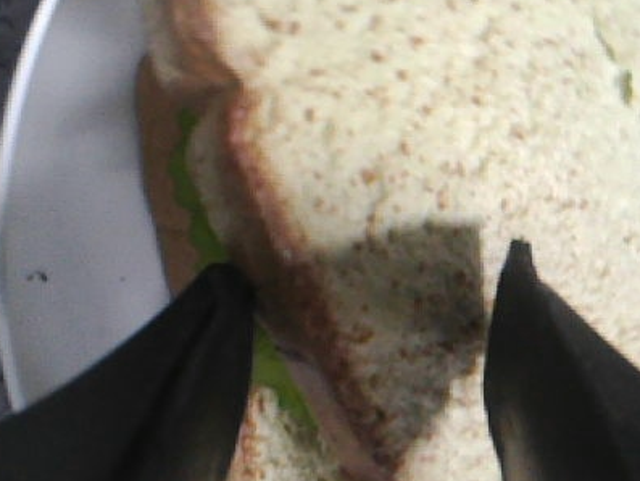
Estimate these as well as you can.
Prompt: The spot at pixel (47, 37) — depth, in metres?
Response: 0.116 metres

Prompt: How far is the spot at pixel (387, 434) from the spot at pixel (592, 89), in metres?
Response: 0.072 metres

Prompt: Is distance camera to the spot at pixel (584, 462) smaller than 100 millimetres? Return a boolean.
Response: true

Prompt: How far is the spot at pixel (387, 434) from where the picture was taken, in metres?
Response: 0.128 metres

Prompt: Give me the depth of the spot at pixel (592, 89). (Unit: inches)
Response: 5.6 inches

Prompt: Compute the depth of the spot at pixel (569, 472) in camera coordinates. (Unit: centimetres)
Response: 9.1 centimetres

